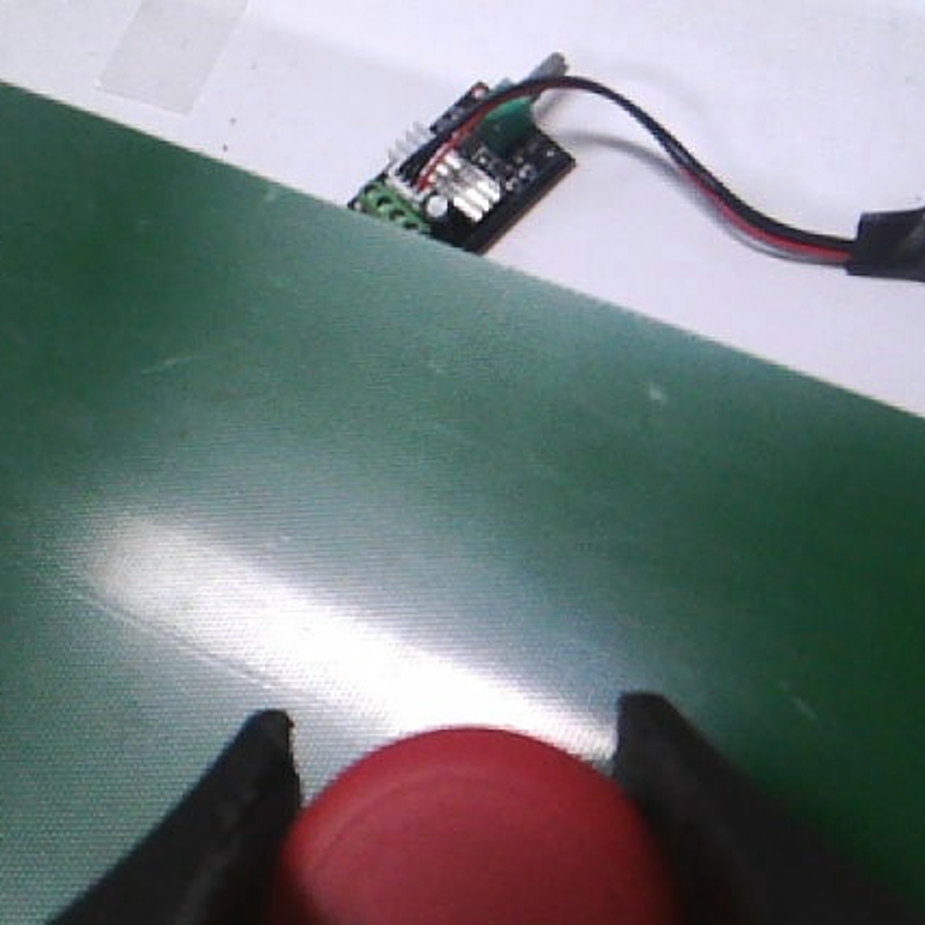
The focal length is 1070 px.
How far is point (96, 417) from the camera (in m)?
0.194
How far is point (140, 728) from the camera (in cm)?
17.7
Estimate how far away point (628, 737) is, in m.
0.105
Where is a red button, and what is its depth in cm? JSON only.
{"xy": [476, 891], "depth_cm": 8.9}
